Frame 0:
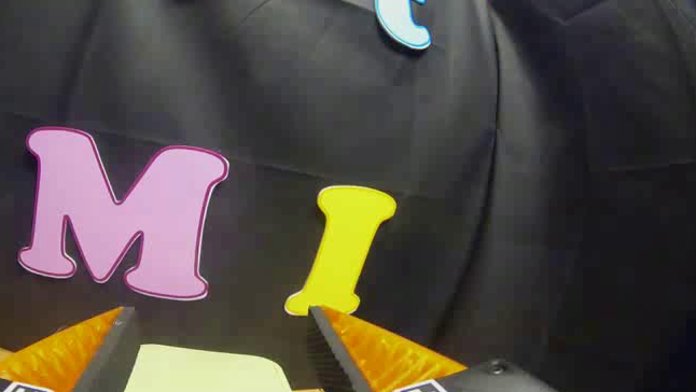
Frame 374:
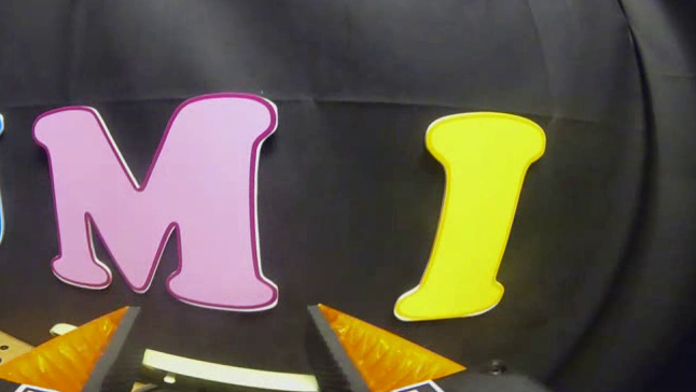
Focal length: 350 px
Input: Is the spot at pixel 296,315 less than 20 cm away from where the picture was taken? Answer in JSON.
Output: {"answer": false}
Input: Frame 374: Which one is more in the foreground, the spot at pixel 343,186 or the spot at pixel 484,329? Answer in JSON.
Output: {"answer": "spot at pixel 343,186"}
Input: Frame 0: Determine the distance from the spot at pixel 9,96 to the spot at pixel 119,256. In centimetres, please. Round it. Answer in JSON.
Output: {"answer_cm": 37}
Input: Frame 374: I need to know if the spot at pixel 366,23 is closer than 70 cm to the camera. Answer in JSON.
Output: {"answer": true}
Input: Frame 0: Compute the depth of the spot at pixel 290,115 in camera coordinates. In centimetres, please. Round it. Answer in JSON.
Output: {"answer_cm": 57}
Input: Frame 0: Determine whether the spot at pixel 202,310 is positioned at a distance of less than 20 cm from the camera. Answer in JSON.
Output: {"answer": false}
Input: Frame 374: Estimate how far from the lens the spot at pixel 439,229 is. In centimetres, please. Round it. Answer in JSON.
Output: {"answer_cm": 40}
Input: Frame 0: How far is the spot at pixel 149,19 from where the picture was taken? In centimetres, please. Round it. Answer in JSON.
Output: {"answer_cm": 44}
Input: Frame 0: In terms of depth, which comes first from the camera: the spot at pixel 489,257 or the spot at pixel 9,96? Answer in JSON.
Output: {"answer": "spot at pixel 9,96"}
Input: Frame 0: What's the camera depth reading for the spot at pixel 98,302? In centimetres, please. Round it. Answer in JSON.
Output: {"answer_cm": 47}
